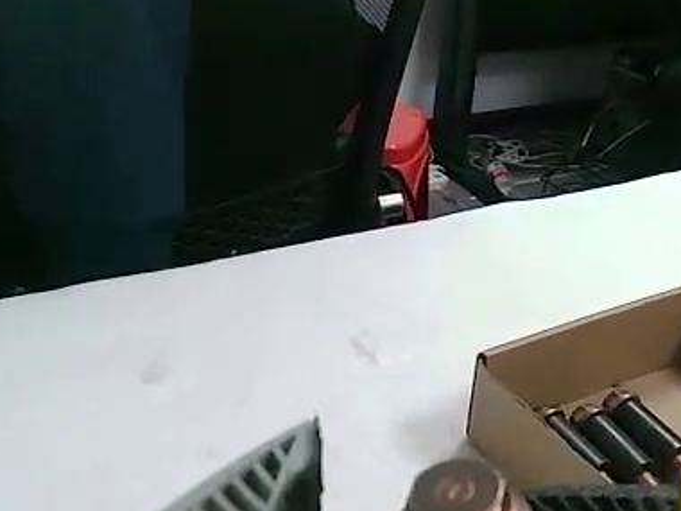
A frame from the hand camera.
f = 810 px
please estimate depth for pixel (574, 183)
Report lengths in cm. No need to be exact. 216 cm.
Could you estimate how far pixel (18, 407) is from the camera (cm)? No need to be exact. 40 cm.
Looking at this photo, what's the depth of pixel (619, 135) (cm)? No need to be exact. 216 cm.
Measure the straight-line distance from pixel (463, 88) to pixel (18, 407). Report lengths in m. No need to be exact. 1.80 m.
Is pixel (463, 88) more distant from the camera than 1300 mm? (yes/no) Yes.
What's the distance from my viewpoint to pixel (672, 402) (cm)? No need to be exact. 41 cm.
